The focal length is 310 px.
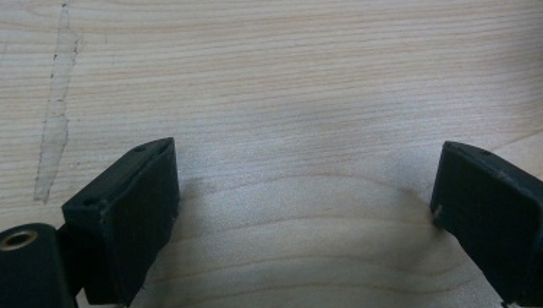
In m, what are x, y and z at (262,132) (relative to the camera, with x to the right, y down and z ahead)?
(-0.004, -0.009, 0.131)

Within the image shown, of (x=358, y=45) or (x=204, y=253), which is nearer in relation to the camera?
(x=204, y=253)

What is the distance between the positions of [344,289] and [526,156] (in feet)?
0.309

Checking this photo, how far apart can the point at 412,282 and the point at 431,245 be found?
0.62 inches

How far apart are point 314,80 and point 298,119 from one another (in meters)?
0.021

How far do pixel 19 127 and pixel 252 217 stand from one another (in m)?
0.102

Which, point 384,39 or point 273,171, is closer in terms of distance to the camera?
point 273,171

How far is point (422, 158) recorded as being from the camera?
127mm

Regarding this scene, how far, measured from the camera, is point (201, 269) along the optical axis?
0.111m

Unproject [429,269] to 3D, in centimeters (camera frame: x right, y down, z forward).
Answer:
(5.7, 4.1, 11.2)

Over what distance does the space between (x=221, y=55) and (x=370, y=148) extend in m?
0.078

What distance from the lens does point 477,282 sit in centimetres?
11.1

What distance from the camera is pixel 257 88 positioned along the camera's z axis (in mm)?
138

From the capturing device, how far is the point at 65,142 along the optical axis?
0.414ft

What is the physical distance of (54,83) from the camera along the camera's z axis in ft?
0.450

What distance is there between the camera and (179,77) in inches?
5.50

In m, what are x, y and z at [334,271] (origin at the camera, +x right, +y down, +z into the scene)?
(0.022, 0.041, 0.111)

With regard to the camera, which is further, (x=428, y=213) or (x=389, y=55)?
(x=389, y=55)

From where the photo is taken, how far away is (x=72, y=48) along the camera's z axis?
145 millimetres

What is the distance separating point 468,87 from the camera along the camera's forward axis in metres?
0.140
